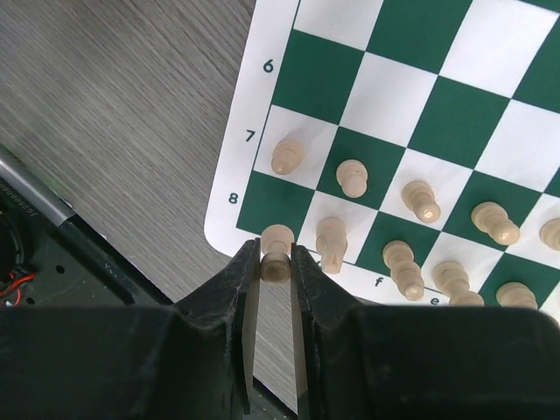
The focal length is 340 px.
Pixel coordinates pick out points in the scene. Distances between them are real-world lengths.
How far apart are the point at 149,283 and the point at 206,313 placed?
0.178 metres

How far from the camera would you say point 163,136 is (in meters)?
0.191

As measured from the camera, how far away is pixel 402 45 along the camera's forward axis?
16.0cm

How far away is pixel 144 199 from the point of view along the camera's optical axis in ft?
0.678

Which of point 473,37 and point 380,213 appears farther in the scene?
point 380,213

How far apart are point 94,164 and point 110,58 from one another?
0.201 feet

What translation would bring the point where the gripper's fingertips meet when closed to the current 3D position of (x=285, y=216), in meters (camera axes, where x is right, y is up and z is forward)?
(0.005, 0.014, 0.048)

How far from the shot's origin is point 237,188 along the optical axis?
0.196 metres

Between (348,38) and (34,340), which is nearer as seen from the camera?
(34,340)

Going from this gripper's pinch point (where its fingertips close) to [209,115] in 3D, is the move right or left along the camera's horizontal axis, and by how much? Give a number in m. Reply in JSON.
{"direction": "left", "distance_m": 0.036}

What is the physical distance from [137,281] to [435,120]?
20.5 cm

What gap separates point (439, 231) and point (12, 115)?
254 mm

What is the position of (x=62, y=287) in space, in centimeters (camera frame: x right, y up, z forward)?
(-14.8, -5.3, 22.9)

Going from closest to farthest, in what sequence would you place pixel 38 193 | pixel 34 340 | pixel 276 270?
pixel 34 340 → pixel 276 270 → pixel 38 193

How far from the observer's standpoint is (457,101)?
0.166 metres

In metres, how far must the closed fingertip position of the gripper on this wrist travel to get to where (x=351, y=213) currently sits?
0.062

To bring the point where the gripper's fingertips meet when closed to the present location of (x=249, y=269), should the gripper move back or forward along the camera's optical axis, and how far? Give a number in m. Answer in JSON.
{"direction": "back", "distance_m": 0.042}

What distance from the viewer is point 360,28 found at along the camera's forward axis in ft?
0.524

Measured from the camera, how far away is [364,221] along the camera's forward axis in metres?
0.193

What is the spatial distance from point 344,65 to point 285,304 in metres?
0.143

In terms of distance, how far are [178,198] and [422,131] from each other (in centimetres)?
14.0

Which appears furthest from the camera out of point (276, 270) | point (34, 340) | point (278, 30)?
point (278, 30)

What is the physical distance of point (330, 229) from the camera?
188 millimetres

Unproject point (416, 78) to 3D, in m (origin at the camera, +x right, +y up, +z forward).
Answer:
(0.065, 0.063, 0.164)

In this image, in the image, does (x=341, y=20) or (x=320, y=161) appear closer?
(x=341, y=20)

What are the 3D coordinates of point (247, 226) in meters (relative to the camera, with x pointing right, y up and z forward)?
(-0.020, -0.010, 0.203)

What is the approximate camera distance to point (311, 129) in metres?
0.179
